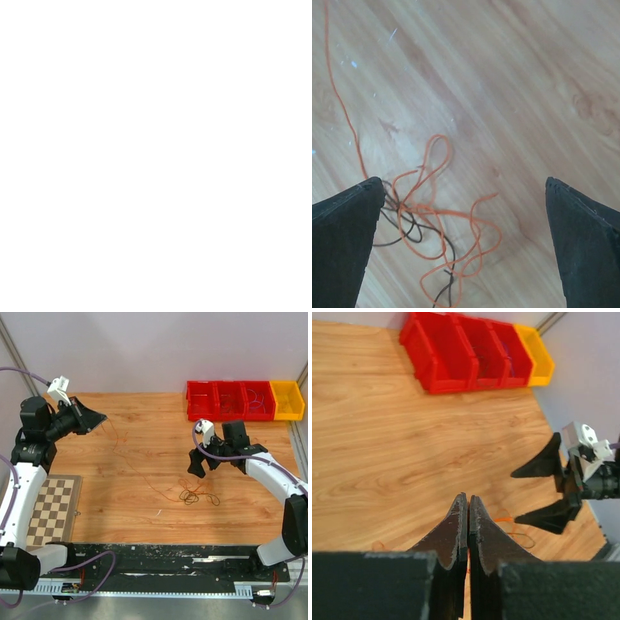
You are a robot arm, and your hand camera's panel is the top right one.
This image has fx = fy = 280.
Tell me whether the knot at (401, 208) is left or right of the end effector. Answer: left
How far away along the pointing direction is the knot at (401, 208) from the gripper fingertips? In cm, please. Digits only. Answer: 4.8
